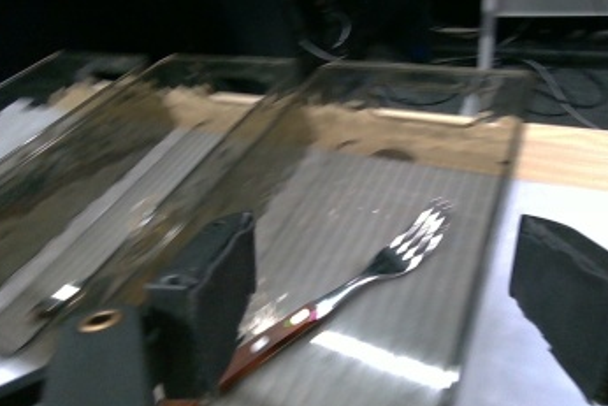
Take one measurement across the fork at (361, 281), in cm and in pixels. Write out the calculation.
Physical size ≈ 17.8 cm
Edges: (220, 388), (447, 217)
Size in the image = √((447 - 220)² + (388 - 217)²) = 284 px
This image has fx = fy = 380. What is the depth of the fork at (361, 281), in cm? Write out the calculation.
Distance from the camera = focal length × physical size / size in the image = 380 × 17.8 / 284 = 23.8 cm
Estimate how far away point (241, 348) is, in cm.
21.5
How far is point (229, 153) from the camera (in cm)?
25.5
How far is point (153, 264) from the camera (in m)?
0.19
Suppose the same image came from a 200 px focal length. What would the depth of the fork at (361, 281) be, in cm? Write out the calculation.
Distance from the camera = focal length × physical size / size in the image = 200 × 17.8 / 284 = 12.5 cm
